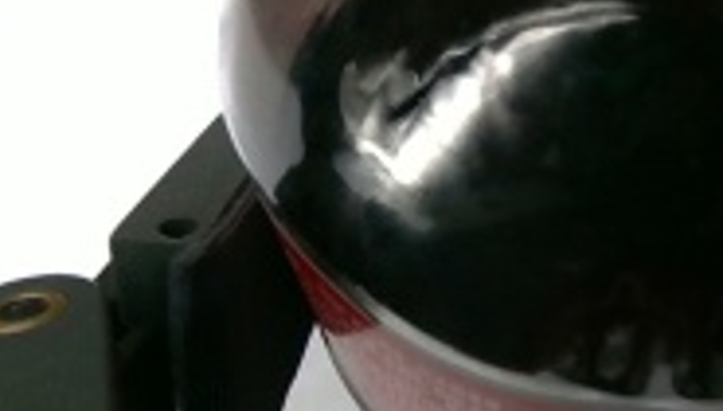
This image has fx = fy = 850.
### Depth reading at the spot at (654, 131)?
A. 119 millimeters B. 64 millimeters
B

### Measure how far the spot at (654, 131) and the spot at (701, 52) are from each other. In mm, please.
8 millimeters

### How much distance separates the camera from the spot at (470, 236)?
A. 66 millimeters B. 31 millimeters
A

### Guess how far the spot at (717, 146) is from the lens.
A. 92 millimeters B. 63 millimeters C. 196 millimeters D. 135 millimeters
B

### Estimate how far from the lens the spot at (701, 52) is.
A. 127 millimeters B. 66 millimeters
B

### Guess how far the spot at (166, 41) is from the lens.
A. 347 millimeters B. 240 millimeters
B

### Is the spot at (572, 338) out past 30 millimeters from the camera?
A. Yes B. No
A

